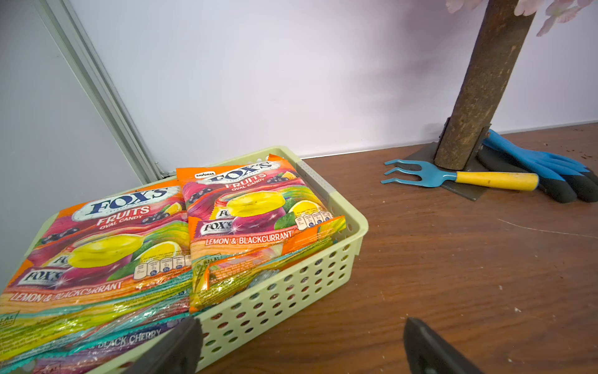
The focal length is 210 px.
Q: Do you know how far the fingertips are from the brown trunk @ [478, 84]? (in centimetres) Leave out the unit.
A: 39.8
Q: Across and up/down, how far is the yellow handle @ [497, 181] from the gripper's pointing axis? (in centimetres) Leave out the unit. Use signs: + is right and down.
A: (31.7, 3.9)
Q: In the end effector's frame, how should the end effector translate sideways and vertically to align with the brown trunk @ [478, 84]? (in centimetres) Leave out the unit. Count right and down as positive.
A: (26.5, -9.0)
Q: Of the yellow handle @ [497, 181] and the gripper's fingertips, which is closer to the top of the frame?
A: the yellow handle @ [497, 181]
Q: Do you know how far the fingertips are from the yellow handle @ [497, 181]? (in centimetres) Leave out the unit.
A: 40.4
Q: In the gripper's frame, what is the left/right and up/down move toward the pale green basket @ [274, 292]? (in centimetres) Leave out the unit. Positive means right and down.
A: (-2.0, 5.3)
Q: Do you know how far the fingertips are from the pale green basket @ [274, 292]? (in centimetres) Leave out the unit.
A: 8.1
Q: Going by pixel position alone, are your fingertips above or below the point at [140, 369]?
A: above
